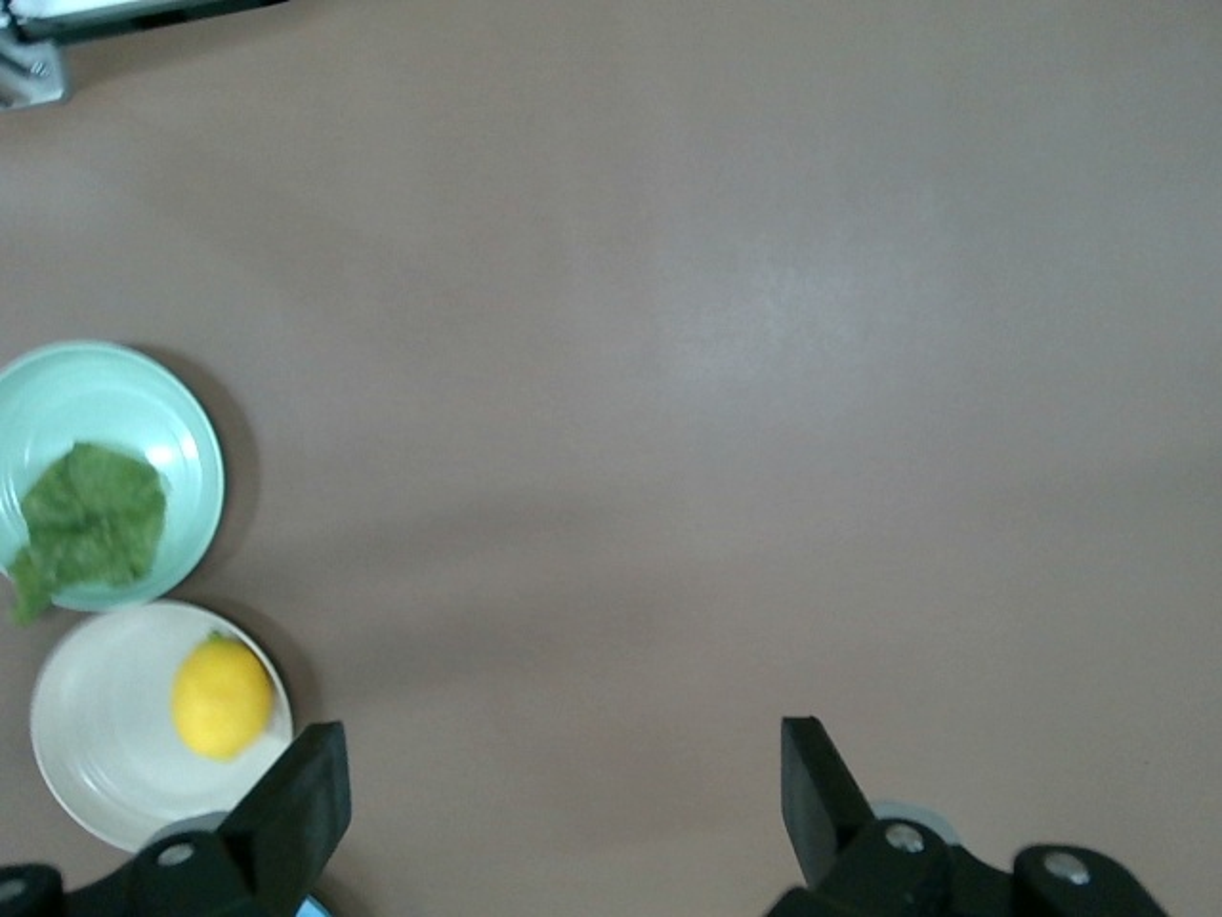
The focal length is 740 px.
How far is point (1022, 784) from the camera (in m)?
0.57
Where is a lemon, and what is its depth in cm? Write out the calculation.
Pixel: (222, 696)
Edge pixels: (184, 662), (258, 737)
Span in the image = √((258 - 184)² + (737 - 662)²) = 105 px
Real span ≈ 7.6 cm
Depth = focal length · real span / span in the image = 740 · 7.6 / 105 = 53.6 cm
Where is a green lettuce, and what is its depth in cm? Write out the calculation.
Pixel: (96, 507)
Edge pixels: (28, 528), (156, 551)
Span in the image = √((156 - 28)² + (551 - 528)²) = 130 px
Real span ≈ 9.2 cm
Depth = focal length · real span / span in the image = 740 · 9.2 / 130 = 52.4 cm
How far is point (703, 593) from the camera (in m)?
0.56
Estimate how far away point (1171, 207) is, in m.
0.53
